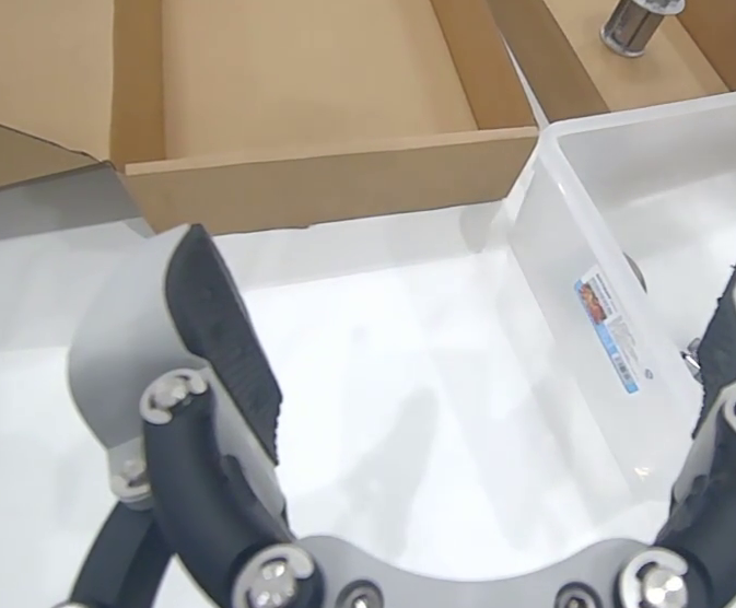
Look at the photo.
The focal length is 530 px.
Estimate the true distance between pixel (337, 586) and pixel (331, 174). (in millimeters)
Answer: roughly 226 mm
Which has the larger distance to the camera, pixel (430, 123) or pixel (654, 131)?
Answer: pixel (430, 123)
From this vantage point, how far off is pixel (699, 211)? (in millimeters)
Answer: roughly 354 mm
Estimate depth: pixel (331, 174). (in millimeters)
Answer: roughly 269 mm
Which is the far one, pixel (623, 189) or pixel (337, 586)?
Answer: pixel (623, 189)
Determine the distance from pixel (260, 35) to pixel (699, 211). (in millimeters)
Answer: roughly 344 mm
Where along the depth axis is pixel (260, 35), counting from the camera? (in millimeters)
Answer: roughly 359 mm
What is the true 3D distance from pixel (430, 123) to pixel (654, 131)? (in millimeters)
Answer: roughly 145 mm
